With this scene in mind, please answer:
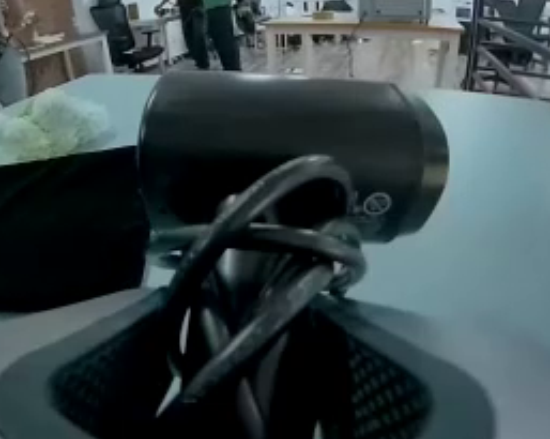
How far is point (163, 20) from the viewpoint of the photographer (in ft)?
10.596

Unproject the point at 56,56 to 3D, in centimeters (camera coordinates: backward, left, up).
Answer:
(-263.5, 230.0, 161.7)

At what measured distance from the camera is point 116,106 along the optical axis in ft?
1.864

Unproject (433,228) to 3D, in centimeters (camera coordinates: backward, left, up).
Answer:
(-27.7, -13.8, -1.1)

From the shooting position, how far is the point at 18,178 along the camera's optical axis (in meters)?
0.332

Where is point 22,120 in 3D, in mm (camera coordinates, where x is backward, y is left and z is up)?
(-346, 341, 118)

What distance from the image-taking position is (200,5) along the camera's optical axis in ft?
10.113

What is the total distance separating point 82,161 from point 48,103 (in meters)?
0.112

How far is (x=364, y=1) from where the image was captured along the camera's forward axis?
4.936 feet

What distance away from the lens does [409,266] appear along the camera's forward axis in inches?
9.70

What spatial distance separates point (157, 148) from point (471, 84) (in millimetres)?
2296

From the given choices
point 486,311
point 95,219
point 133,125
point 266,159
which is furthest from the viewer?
point 133,125

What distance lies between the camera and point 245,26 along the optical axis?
9.411 ft

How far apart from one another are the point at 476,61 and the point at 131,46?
11.007ft

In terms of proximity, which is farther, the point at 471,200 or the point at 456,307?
the point at 471,200

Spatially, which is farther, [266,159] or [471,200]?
[471,200]

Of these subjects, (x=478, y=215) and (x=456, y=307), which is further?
(x=478, y=215)

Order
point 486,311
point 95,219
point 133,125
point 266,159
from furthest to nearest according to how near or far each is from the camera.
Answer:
point 133,125
point 95,219
point 486,311
point 266,159

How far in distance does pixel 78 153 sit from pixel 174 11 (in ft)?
13.538

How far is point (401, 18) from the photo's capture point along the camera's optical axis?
4.949 ft

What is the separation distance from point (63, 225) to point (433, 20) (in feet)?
6.901

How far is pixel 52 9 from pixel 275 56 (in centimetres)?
252.2

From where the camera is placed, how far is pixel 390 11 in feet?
4.922
